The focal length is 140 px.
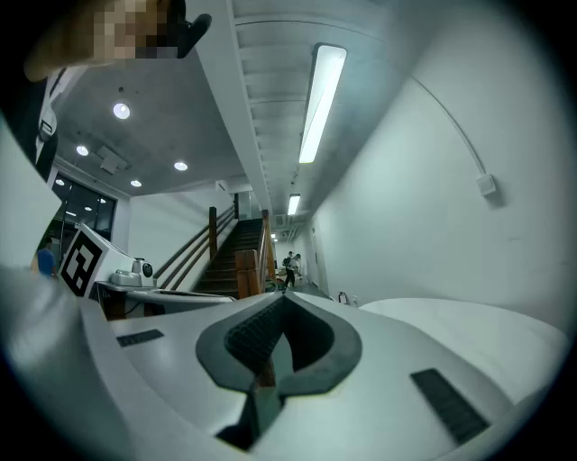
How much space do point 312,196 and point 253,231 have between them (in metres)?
2.18

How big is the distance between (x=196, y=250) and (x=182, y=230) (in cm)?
51.3

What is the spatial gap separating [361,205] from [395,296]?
1044mm

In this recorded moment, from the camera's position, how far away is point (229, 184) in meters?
6.41

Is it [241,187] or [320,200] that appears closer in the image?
[320,200]

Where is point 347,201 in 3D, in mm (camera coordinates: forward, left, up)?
(1824, -829, 372)

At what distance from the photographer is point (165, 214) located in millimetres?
1700

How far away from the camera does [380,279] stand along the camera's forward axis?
4.095ft

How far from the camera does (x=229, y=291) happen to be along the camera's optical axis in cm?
203.3

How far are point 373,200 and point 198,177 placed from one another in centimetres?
673.8

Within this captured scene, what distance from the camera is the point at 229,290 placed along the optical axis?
2070 millimetres

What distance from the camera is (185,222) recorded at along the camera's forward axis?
87.32 inches

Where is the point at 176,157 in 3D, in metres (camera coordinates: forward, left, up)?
(3.904, 4.247, 2.652)

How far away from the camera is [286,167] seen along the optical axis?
7.076 ft

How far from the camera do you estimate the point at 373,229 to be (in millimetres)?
1326

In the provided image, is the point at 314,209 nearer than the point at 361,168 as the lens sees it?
No

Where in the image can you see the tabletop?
[468, 325]

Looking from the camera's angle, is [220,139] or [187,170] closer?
[220,139]
